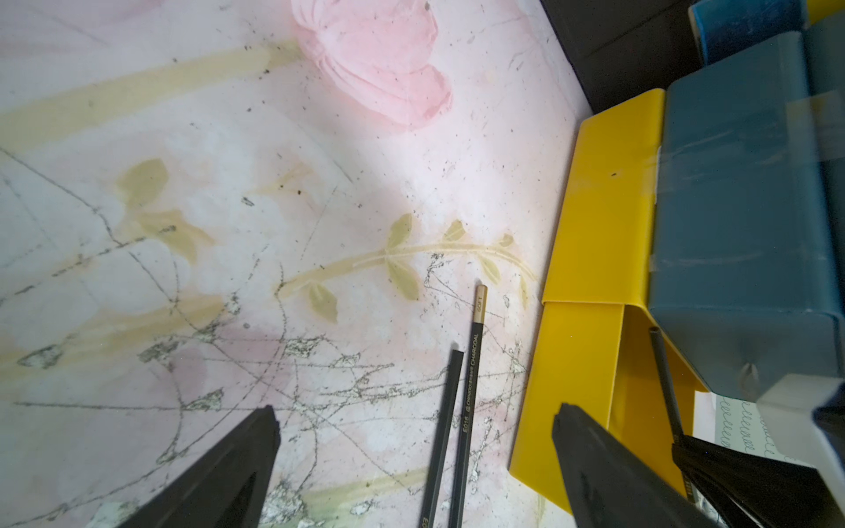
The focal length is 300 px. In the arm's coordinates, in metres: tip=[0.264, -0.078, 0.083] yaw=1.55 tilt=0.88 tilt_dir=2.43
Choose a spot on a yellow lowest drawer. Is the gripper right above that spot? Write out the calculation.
Yellow lowest drawer: pixel (594, 369)
Spot straight below the gripper: (335, 384)
Error right in the picture ≈ 0.160 m
Error up in the picture ≈ -0.004 m
Picture right, in the arm's axes = (cos(yaw), sin(yaw)) = (cos(1.55), sin(1.55)) = (0.021, 1.000)
Picture up, in the arm's axes = (-sin(yaw), cos(yaw)) = (-1.000, 0.021)
Move = error right · picture right + error up · picture up = 0.160 · (0.021, 1.000) + (-0.004) · (-1.000, 0.021) = (0.007, 0.160) m
Goal = tip + move = (0.264, -0.078) + (0.007, 0.160) = (0.271, 0.082) m
Distance to move = √(0.007² + 0.160²) = 0.160 m
Lined up (within 0.02 m)? 0.160 ≥ 0.02, so no
